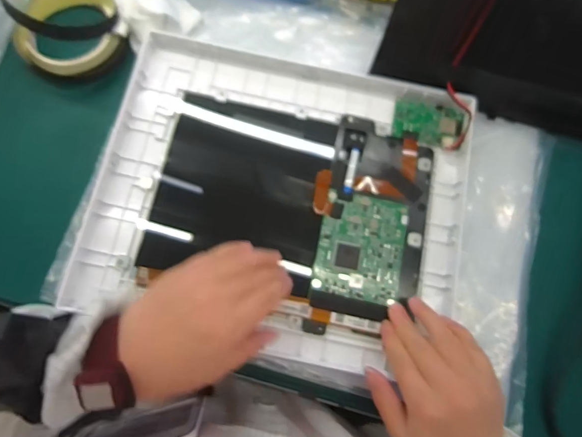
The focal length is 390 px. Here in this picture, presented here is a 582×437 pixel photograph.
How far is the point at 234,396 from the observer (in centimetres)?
36.8

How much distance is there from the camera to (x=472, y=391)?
0.255 meters

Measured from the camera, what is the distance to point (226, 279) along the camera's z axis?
9.68 inches

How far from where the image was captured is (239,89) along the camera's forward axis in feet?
1.171

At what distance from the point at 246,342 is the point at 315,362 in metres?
0.078

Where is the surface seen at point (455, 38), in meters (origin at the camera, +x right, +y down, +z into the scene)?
(0.134, -0.146, 0.320)

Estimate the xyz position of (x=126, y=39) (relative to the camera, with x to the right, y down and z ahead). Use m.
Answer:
(-0.156, -0.169, 0.363)

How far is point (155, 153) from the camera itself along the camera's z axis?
1.105 feet

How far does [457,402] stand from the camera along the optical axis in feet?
0.824

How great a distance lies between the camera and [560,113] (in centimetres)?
35.6

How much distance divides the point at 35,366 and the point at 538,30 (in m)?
0.409

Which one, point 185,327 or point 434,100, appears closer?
point 185,327

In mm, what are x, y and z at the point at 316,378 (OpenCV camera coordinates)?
(20, 128, 311)

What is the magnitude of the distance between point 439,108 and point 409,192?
0.287 feet

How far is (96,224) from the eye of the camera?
31.5 cm

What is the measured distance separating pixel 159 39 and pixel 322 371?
1.053 ft

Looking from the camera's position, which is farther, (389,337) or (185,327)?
(389,337)

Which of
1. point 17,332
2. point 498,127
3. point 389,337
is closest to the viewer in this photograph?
point 17,332

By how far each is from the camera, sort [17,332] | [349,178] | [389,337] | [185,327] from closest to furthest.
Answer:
[17,332] → [185,327] → [389,337] → [349,178]

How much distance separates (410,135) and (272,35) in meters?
0.162

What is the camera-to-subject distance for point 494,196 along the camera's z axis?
353mm

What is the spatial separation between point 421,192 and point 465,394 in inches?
6.39

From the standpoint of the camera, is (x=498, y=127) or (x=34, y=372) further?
(x=498, y=127)
